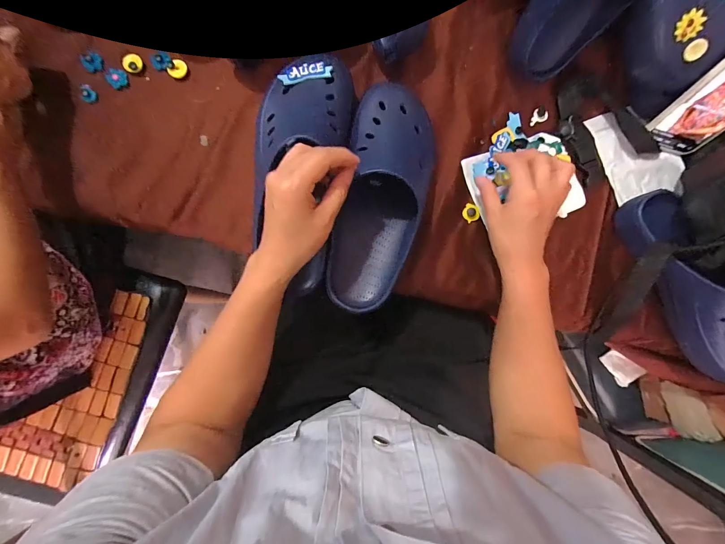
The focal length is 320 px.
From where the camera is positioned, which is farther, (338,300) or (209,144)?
(209,144)

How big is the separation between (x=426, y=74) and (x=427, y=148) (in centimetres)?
14.0

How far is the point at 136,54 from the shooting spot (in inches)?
17.04

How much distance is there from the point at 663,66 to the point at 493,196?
10.11 inches

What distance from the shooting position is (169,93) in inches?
17.08

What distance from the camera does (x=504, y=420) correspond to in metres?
0.40

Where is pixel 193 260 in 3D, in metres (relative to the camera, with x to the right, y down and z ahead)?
(-0.530, -0.036, 1.015)

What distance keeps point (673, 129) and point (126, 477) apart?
0.71 metres

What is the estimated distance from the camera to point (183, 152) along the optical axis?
0.42 m

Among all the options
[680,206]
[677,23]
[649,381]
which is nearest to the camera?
[677,23]

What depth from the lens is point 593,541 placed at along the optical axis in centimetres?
21.1

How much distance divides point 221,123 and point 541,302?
0.47 m

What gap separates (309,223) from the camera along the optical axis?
30.1 centimetres

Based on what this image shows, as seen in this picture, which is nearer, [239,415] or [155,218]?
[239,415]

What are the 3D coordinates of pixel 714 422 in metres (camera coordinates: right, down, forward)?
(0.549, 0.235, 0.504)

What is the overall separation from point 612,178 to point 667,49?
0.15m

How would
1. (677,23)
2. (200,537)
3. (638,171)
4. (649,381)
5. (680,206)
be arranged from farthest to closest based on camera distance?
(649,381) → (638,171) → (680,206) → (677,23) → (200,537)

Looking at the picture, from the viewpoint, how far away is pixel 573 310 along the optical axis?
17.37 inches

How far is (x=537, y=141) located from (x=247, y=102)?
40.9 cm

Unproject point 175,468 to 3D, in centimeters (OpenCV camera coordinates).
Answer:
(-14.7, 15.5, 25.4)

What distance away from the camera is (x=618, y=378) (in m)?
0.59

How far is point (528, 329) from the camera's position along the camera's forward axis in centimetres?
38.0
